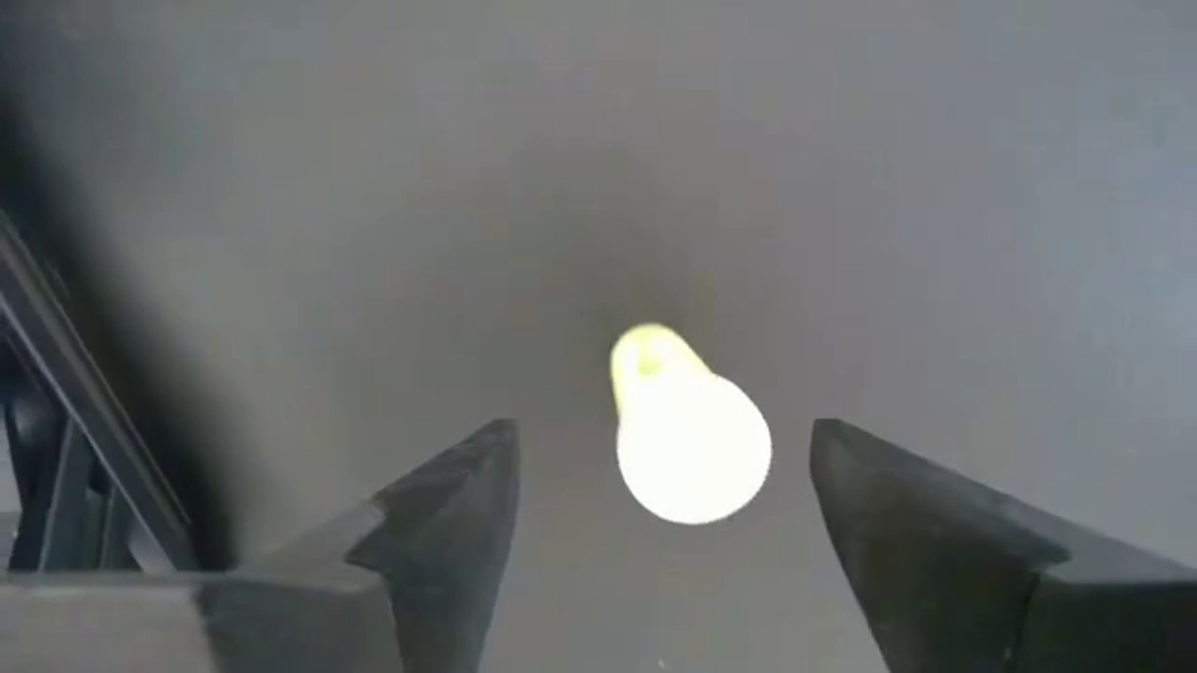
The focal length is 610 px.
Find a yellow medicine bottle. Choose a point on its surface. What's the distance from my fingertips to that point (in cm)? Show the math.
Where the fingertips would meet: at (659, 448), depth ≈ 11.0 cm
Yellow medicine bottle: at (689, 427), depth ≈ 11.4 cm
Forward = object depth - fingertip depth = 11.4 - 11.0 = 0.4 cm
Right of the fingertips ≈ 0.6 cm
Down from the fingertips ≈ -0.3 cm
Distance = sqrt(forward^2 + right^2 + down^2) = sqrt(0.4^2 + 0.6^2 + (-0.3)^2) = 0.8 cm
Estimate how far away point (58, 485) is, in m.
0.133
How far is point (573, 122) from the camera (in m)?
0.152
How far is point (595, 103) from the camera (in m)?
0.152
